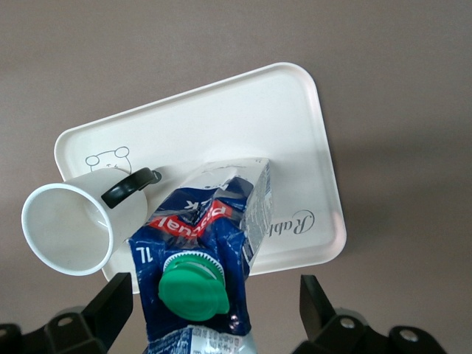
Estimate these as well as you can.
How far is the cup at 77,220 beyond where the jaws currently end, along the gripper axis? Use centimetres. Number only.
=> 17.2
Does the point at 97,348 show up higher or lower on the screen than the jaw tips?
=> Lower.
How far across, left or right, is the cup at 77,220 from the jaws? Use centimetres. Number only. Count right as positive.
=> -17.6
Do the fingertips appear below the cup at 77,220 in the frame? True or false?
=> True.
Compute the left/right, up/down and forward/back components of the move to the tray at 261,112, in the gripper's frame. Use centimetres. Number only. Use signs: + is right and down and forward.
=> [+3.7, -11.2, +14.9]
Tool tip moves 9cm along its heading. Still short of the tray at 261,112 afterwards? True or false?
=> True.
